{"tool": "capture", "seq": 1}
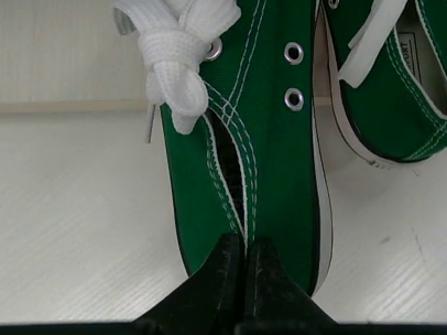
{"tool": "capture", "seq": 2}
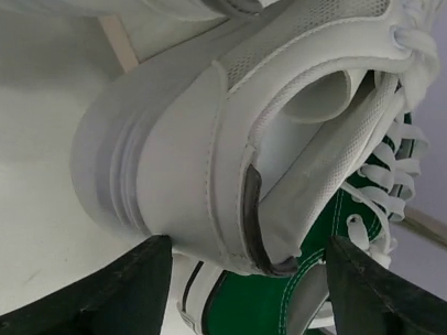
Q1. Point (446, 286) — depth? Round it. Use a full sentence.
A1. From the lens, point (446, 286) is about 19 inches away.

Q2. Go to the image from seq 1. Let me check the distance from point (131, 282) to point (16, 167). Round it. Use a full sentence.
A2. A string stretched from point (131, 282) to point (16, 167) would measure 4 inches.

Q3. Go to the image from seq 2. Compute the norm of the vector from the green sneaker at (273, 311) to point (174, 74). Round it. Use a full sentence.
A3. Measured in 3D, the distance from the green sneaker at (273, 311) to point (174, 74) is 6 inches.

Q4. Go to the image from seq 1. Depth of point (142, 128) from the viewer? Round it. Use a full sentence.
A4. Along the camera's viewing axis, point (142, 128) is 12 inches out.

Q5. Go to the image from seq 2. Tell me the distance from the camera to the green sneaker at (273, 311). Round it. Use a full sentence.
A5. The green sneaker at (273, 311) has a depth from the camera of 9 inches.

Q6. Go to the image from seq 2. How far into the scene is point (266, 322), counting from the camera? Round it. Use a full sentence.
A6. The estimated depth of point (266, 322) from the camera is 9 inches.

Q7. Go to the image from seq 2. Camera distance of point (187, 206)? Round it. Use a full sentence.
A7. The camera sees point (187, 206) at a depth of 5 inches.

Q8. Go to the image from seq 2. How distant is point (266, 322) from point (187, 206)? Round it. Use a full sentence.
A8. The estimated distance from point (266, 322) to point (187, 206) is 5 inches.

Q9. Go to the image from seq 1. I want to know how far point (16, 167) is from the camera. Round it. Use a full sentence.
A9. The distance between the lens and point (16, 167) is 12 inches.

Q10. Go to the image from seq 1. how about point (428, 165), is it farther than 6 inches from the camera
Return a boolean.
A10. true

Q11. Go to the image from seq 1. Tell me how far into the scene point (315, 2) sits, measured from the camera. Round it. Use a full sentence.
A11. The camera sees point (315, 2) at a depth of 6 inches.

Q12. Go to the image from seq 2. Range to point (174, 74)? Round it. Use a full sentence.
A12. The camera depth at point (174, 74) is 6 inches.

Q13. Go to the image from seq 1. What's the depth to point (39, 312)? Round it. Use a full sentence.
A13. In camera coordinates, point (39, 312) has a depth of 12 inches.

